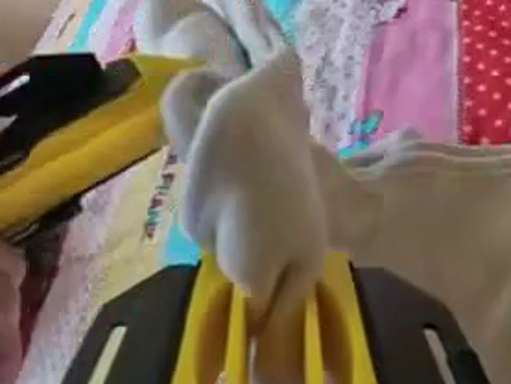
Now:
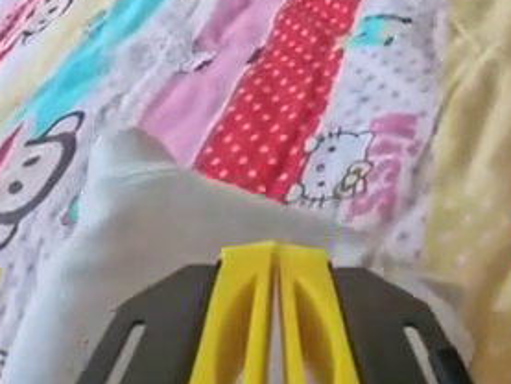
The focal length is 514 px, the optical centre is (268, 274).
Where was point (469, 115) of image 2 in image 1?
out of view
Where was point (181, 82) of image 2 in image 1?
[388, 31]
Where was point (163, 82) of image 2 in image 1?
[367, 35]
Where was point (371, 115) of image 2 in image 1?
out of view
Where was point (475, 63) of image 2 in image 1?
out of view
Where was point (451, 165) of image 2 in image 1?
out of view
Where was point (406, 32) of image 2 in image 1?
out of view
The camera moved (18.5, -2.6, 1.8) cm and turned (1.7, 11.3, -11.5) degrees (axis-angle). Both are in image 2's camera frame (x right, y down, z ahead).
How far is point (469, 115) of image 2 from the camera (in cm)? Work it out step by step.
Same point in image 1: out of view, so can't triangulate
Estimated depth ≈ 38.7 cm
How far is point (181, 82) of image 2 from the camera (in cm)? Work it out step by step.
Same point in image 1: (388, 31)
Lens distortion: too large to triangulate
Estimated depth ≈ 56.5 cm
